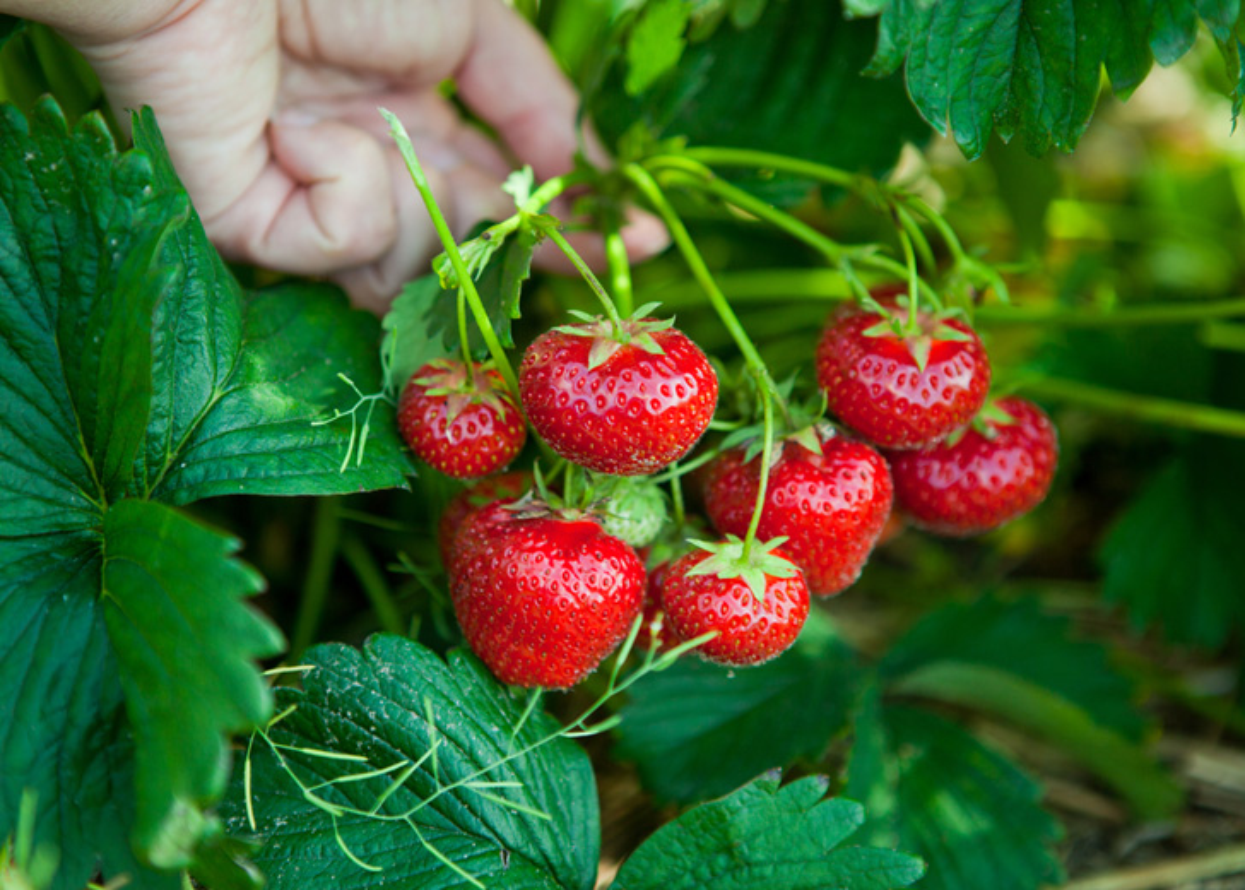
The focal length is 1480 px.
- From this photo, how wide is the ripe red strawberry at (618, 394)? Tell me briefly.
- Looks like 1.2 inches.
- What's the camera's distance to the large green leaf at (423, 783)? Tell me briefly.
- Estimated at 9.9 inches.
- What's the range from the camera to the thin stem at (452, 252)? Tell me briefly.
- I'd say 9.3 inches.
- depth from camera for the ripe red strawberry at (618, 394)
Tell me briefly.
- Estimated at 9.1 inches.
- i need the depth for the green leaf at (182, 664)
Tell me briefly.
- The camera is 8.4 inches from the green leaf at (182, 664).
